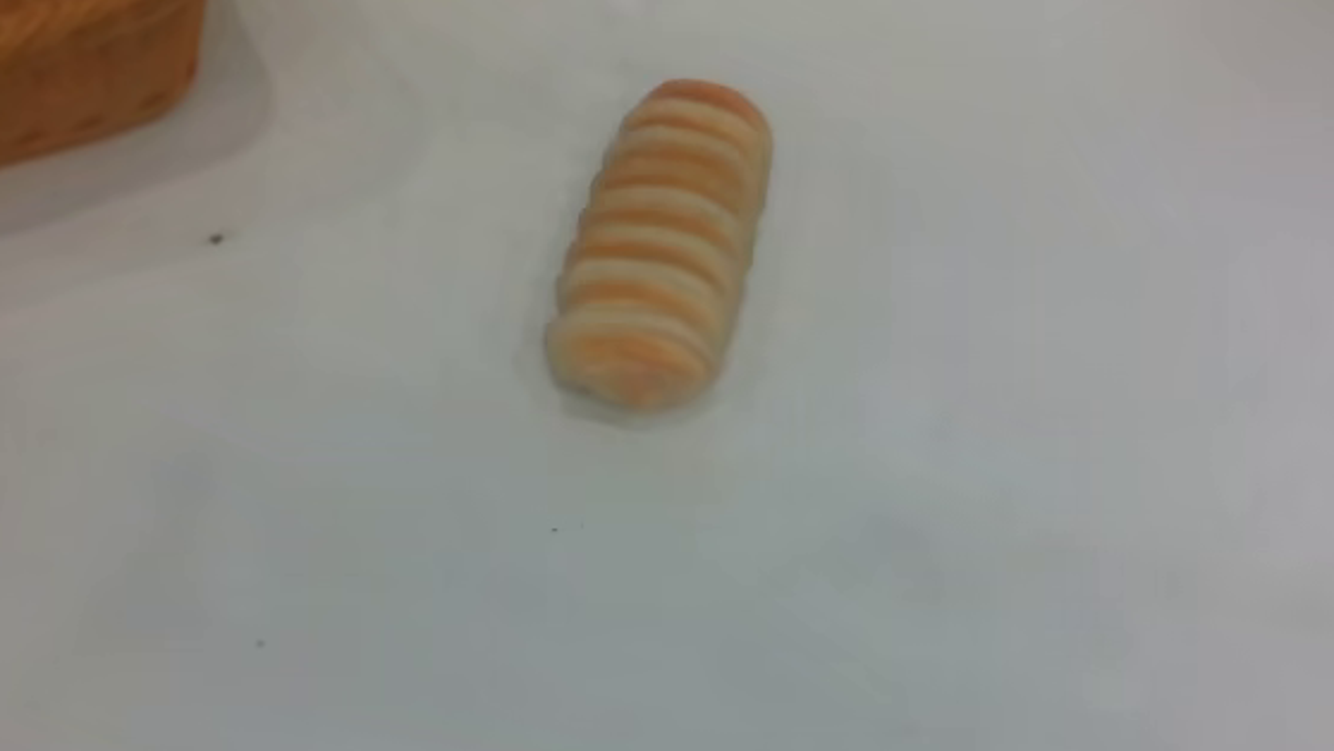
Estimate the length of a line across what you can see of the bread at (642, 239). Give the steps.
Real size ≈ 6.2 cm
Edges: (580, 224), (749, 267)
Size in pixels = √((749 − 580)² + (267 − 224)²) = 174 px
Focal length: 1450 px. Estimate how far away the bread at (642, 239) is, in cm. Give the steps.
Distance = focal length × real size ÷ size in pixels = 1450 × 6.2 ÷ 174 = 51.7 cm
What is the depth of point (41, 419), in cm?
50.0
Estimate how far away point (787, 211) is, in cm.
57.1
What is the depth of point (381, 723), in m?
0.450
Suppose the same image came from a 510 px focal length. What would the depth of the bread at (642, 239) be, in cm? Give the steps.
Distance = focal length × real size ÷ size in pixels = 510 × 6.2 ÷ 174 = 18.2 cm
